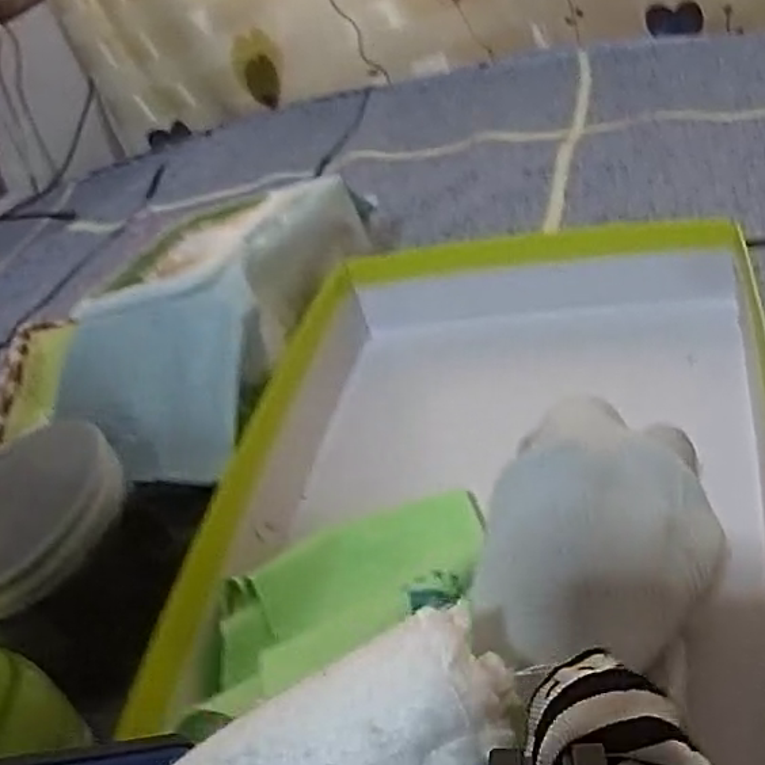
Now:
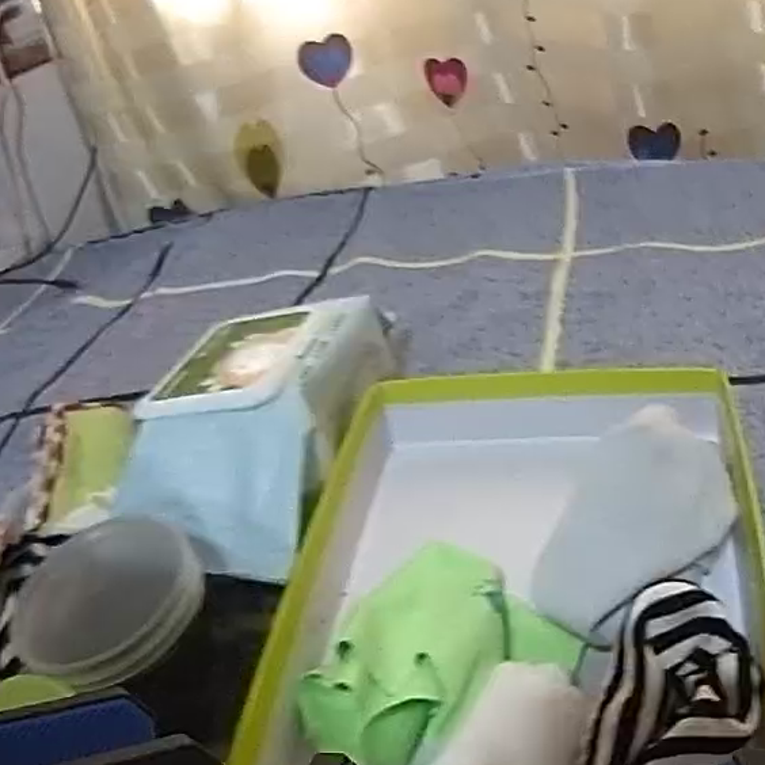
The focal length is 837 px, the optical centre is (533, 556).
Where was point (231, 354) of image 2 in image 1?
[178, 244]
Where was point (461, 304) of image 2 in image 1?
[458, 187]
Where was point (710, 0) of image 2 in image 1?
out of view
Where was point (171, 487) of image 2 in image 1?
[105, 389]
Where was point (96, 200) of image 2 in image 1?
[101, 131]
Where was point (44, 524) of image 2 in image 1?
out of view
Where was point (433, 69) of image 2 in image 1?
out of view
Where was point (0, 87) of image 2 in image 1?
out of view
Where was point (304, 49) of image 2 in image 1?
out of view
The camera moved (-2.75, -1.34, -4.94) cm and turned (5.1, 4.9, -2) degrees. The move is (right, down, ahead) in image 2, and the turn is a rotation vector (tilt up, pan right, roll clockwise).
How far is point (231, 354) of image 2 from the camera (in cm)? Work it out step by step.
Same point in image 1: (178, 244)
Lens distortion: too large to triangulate
Depth by eye ≈ 32.3 cm
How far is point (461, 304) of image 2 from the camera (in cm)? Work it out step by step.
Same point in image 1: (458, 187)
Lens distortion: too large to triangulate
Depth by eye ≈ 47.3 cm
